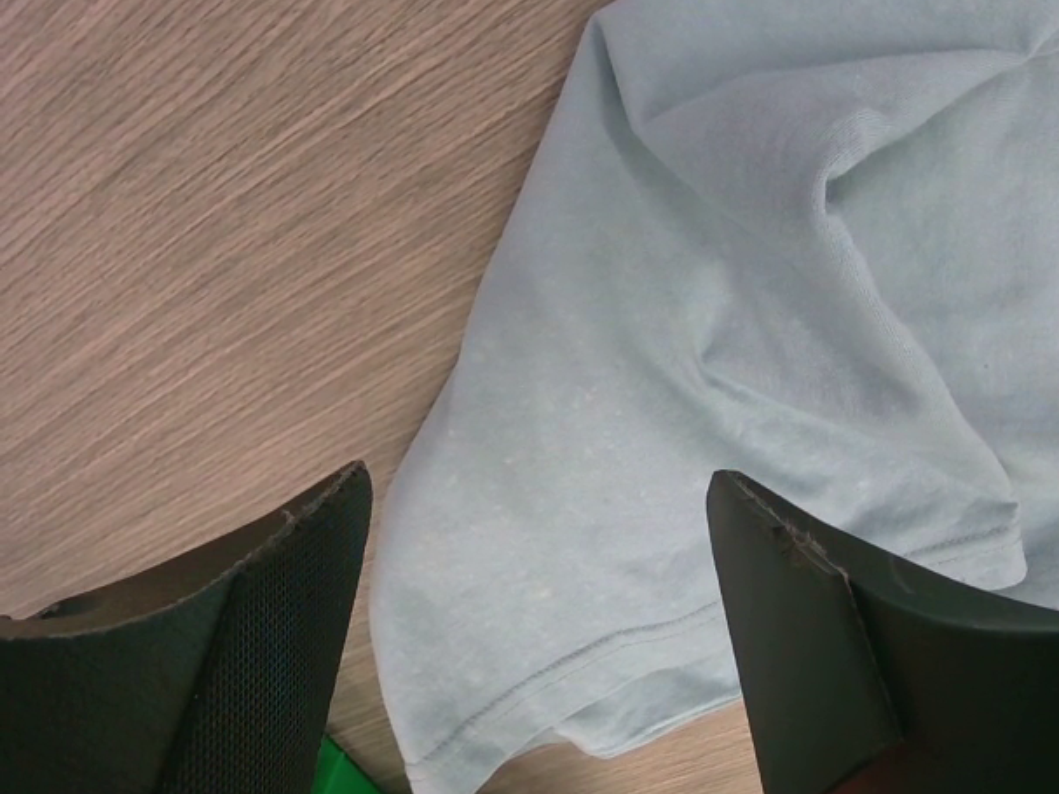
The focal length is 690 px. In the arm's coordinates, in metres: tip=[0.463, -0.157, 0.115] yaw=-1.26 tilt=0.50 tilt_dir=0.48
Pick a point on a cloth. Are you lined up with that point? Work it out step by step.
Cloth: at (805, 255)
Going straight down, the gripper lands at: (567, 362)
Offset right in the image ≈ 0.055 m
Offset up in the image ≈ 0.045 m
Image right, in the arm's axes = (cos(yaw), sin(yaw)) = (cos(-1.26), sin(-1.26)) = (0.306, -0.952)
Image up, in the arm's axes = (-sin(yaw), cos(yaw)) = (0.952, 0.306)
Move = offset right × image right + offset up × image up = 0.055 × (0.306, -0.952) + 0.045 × (0.952, 0.306) = (0.060, -0.039) m
Goal = tip + move = (0.463, -0.157) + (0.060, -0.039) = (0.523, -0.196) m
Distance to move = √(0.060² + (-0.039)²) = 0.072 m
Lined up (within 0.02 m)? 0.072 ≥ 0.02, so no
